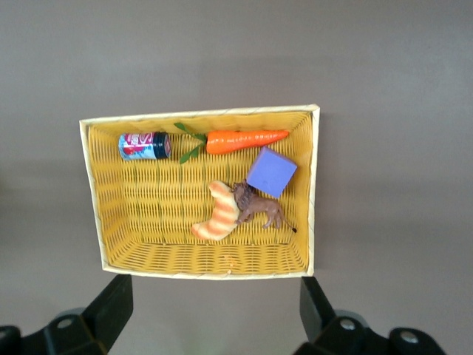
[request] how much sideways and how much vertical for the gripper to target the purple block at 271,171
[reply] 67 mm to the right, 36 mm up
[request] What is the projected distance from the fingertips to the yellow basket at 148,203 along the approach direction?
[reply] 391 mm
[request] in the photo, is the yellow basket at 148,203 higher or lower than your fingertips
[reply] higher
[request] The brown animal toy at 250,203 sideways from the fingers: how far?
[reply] 35 mm to the right
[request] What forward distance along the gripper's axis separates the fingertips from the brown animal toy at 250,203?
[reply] 339 mm
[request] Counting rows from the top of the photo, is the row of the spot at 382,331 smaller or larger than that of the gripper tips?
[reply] larger
